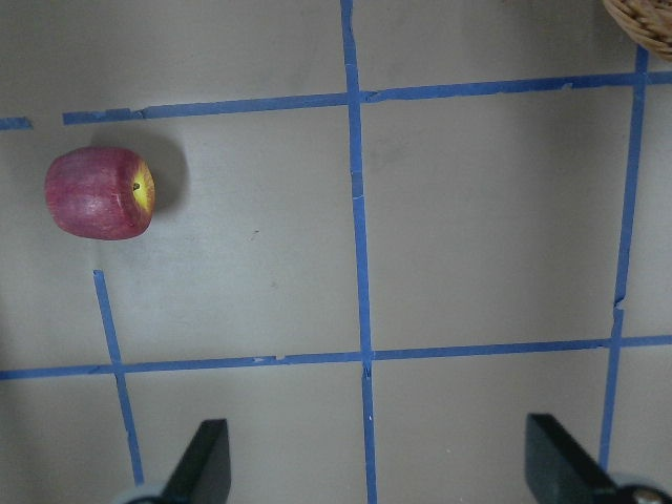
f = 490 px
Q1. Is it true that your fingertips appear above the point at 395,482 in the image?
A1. yes

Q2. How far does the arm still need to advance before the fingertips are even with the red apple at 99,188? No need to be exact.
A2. 218 mm

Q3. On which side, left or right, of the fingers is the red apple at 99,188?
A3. left

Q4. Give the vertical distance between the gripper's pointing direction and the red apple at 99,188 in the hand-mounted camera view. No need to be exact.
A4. 82 mm up

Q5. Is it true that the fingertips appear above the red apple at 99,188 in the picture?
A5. no

